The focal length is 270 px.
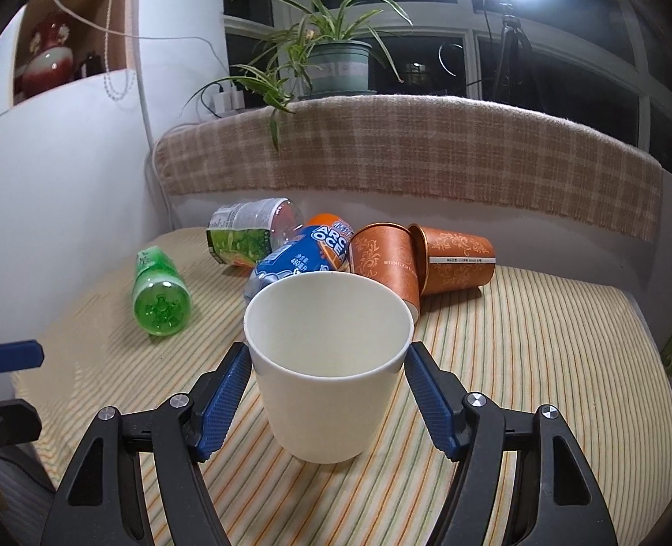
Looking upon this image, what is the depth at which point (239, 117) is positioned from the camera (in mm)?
360

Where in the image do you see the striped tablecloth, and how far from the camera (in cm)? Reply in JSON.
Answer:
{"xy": [532, 379], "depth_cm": 16.6}

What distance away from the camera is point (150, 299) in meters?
0.216

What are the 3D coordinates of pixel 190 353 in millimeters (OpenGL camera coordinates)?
(-136, -75, -220)

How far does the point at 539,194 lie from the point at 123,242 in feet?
2.382

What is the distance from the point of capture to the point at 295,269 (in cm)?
21.4

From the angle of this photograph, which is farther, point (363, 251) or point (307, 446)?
point (363, 251)

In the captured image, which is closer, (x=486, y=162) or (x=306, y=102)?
(x=486, y=162)

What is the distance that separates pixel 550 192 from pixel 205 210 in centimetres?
58.8

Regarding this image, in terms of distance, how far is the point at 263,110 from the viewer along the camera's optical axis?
34.4cm

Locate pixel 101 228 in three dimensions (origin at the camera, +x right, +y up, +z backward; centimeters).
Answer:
(-45.8, 8.9, -37.9)

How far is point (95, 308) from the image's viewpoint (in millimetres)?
284

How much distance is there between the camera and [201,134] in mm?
394

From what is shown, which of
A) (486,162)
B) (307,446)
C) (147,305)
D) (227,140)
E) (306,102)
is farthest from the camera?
(227,140)

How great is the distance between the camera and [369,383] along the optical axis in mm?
92

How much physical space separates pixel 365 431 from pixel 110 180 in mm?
592

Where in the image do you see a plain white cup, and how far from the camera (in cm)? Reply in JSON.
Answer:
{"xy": [329, 366], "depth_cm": 15.7}

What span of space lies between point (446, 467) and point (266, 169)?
427mm

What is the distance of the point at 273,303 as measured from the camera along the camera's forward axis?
0.432ft
